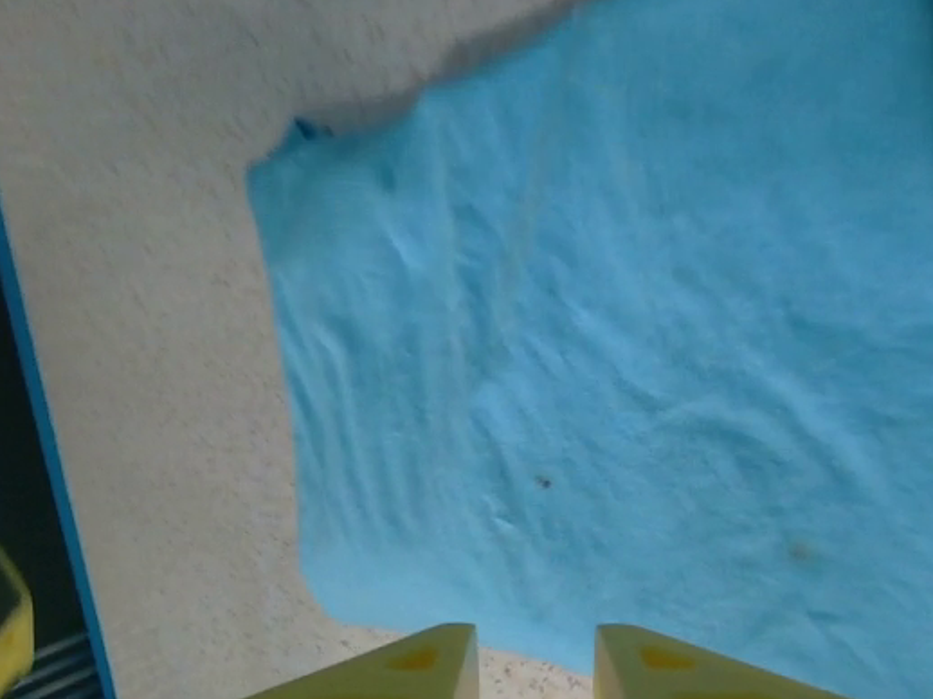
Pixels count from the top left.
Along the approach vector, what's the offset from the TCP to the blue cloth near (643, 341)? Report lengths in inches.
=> Around 4.3 in.
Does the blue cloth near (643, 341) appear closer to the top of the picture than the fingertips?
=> Yes.
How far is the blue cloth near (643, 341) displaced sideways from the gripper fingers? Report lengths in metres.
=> Right: 0.030 m.
